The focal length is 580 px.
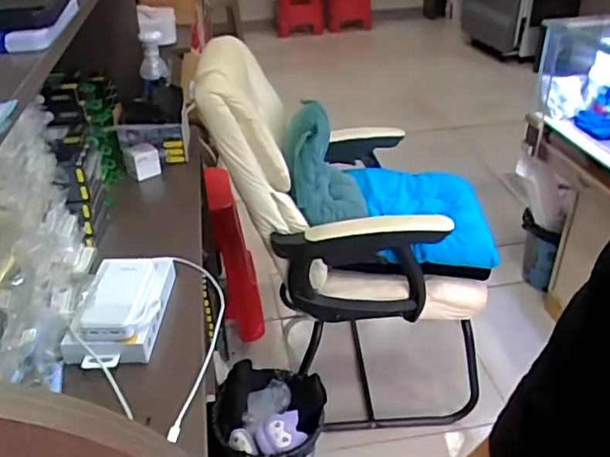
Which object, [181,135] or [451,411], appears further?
[451,411]

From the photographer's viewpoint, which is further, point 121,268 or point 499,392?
point 499,392

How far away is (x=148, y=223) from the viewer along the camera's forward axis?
4.107ft

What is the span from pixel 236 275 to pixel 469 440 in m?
0.832

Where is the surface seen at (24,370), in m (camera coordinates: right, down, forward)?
(-0.307, 0.155, 0.634)

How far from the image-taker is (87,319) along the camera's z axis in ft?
2.426

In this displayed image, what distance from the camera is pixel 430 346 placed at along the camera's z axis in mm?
1936

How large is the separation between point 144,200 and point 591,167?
1.196 meters

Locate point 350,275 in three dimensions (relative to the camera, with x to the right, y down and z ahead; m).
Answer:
(0.107, 0.113, 1.376)

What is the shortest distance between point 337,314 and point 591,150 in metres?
0.887

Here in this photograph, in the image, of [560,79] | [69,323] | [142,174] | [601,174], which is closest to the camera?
[69,323]

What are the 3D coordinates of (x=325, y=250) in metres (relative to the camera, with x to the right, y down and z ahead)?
(0.045, 0.048, 1.265)

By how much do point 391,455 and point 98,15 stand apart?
1273 millimetres

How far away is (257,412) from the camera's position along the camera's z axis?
4.367 ft

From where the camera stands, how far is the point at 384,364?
1945 mm

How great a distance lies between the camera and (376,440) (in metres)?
1.547

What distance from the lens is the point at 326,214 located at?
4.447ft

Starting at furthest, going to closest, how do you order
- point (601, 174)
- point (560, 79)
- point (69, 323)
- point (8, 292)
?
1. point (560, 79)
2. point (601, 174)
3. point (69, 323)
4. point (8, 292)

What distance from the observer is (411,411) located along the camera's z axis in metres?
1.660

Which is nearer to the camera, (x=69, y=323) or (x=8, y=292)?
(x=8, y=292)

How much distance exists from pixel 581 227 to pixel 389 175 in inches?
24.37

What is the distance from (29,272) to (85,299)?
4.67 inches

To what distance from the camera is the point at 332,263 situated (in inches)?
51.64
